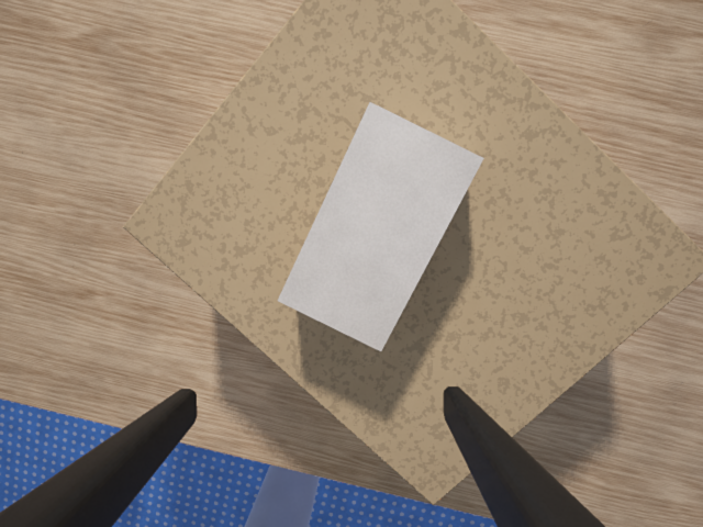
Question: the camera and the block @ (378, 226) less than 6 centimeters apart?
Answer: No.

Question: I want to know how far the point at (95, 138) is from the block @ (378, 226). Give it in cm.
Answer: Approximately 22.6 centimeters.

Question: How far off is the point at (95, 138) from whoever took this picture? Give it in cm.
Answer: Approximately 27.2 centimeters.

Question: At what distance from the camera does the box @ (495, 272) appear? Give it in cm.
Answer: Approximately 17.7 centimeters.

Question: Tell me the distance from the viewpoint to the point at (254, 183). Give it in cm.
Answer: Approximately 17.8 centimeters.

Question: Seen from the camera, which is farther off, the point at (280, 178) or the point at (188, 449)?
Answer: The point at (188, 449).

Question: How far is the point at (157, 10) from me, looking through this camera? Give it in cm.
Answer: Approximately 25.6 centimeters.

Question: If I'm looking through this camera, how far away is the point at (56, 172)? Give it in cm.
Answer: Approximately 27.8 centimeters.

